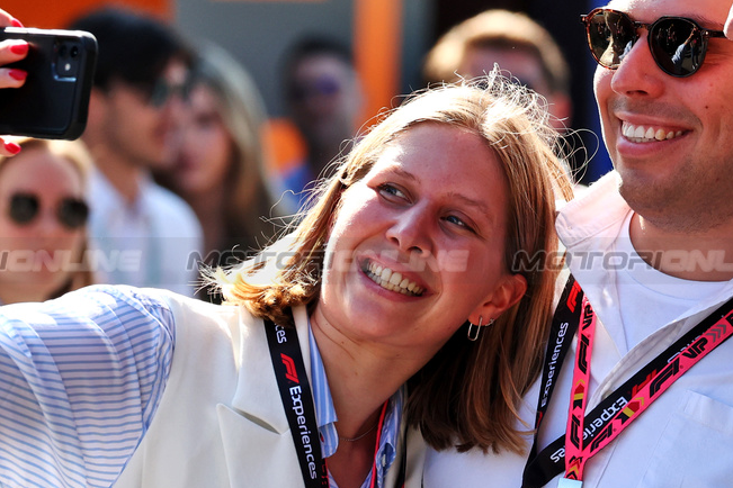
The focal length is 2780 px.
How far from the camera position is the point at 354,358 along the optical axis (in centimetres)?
517

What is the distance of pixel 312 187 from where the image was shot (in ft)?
22.3

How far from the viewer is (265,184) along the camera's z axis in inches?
464

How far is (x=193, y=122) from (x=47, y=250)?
12.2 feet

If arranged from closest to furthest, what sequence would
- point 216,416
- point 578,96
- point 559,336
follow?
point 216,416
point 559,336
point 578,96

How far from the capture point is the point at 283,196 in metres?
11.3

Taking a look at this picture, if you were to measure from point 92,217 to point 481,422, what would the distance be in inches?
193

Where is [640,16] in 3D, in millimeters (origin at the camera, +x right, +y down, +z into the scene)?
(546, -455, 5531)

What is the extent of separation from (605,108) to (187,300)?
120 cm

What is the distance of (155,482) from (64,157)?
141 inches

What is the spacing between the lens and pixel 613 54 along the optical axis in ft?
18.5

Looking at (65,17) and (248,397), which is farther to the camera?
(65,17)

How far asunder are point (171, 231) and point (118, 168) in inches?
16.2

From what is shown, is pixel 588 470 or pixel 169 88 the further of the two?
pixel 169 88

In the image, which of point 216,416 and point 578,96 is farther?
point 578,96

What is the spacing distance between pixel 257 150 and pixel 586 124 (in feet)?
5.41

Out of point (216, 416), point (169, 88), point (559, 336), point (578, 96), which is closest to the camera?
point (216, 416)

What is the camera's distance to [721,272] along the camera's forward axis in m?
5.45

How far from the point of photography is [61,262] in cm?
773

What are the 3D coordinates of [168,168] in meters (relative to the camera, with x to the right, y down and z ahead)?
(-0.81, -0.31, 11.47)

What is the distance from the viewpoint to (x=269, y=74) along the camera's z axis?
1338 cm

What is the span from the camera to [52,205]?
7.77m

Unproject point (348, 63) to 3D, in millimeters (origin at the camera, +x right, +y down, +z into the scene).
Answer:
(-86, -866, 13335)
